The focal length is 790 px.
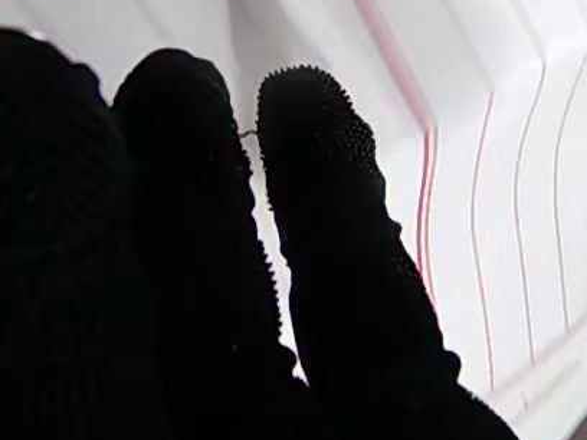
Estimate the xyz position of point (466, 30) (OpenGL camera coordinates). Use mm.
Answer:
(42, 47, -193)

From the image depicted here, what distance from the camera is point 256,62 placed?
0.165 m

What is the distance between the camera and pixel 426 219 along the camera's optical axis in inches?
8.38

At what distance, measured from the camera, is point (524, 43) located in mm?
206

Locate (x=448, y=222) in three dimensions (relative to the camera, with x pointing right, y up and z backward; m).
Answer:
(0.040, 0.001, -0.218)

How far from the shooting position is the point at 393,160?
19.8cm

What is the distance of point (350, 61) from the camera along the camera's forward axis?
17.8 centimetres

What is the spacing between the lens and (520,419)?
0.279m

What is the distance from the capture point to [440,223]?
217 mm

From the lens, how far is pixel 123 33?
5.71 inches

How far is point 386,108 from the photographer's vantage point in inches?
7.48

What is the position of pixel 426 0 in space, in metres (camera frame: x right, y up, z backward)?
(0.031, 0.052, -0.183)
